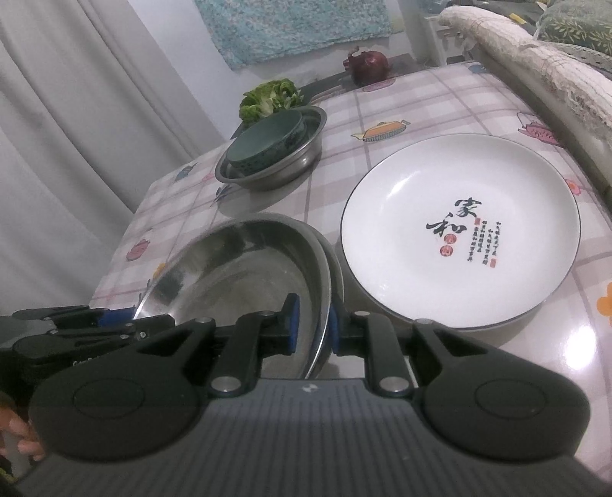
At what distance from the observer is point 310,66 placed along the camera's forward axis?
73.35 inches

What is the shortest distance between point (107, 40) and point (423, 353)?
6.799 feet

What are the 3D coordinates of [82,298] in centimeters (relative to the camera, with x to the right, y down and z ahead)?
(-106.4, 30.8, 99.5)

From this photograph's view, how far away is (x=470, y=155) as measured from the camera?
0.228 metres

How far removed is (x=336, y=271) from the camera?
0.495 feet

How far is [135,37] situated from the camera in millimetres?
1191

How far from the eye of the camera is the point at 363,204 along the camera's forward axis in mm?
236

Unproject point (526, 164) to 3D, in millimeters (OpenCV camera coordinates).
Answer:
(182, -57, 185)

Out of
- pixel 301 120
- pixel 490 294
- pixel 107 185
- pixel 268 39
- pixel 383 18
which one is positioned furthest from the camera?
pixel 268 39

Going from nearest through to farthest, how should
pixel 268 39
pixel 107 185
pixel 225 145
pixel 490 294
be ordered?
pixel 490 294
pixel 225 145
pixel 107 185
pixel 268 39

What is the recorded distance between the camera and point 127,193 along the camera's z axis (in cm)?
133.1

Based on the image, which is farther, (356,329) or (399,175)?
(399,175)

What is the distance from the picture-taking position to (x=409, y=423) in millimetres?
43

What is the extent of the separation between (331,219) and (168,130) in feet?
5.821

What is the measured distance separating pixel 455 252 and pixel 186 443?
200 mm

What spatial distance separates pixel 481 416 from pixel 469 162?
0.242m

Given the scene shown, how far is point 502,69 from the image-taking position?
13.71 inches

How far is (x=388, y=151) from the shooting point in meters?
0.318

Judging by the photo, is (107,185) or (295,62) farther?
(295,62)

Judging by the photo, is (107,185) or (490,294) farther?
(107,185)

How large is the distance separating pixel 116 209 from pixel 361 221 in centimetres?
145.3

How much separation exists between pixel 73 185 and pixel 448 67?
152.8 cm

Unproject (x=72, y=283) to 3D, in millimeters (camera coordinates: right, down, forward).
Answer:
(-1093, 235, 963)
